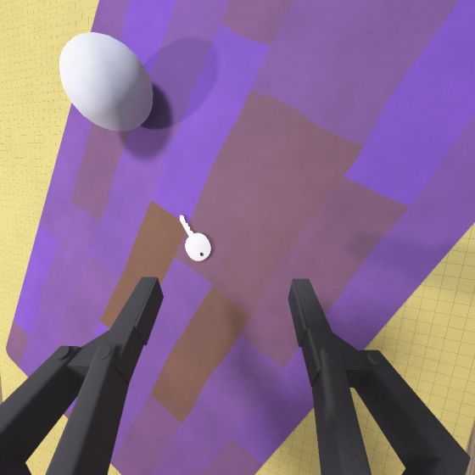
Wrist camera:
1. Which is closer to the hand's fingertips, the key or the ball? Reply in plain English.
I'd say the key.
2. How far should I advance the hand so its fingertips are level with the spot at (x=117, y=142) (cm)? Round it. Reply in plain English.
About 16cm along the axis.
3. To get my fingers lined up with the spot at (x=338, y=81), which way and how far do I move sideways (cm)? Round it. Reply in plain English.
My estimate is 8cm to the right.
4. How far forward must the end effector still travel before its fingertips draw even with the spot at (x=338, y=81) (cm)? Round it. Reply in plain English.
Approx. 12cm.
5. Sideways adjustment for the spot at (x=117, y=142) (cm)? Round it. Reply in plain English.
Just about 12cm to the left.
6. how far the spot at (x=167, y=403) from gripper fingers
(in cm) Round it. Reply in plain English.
Something like 22cm.
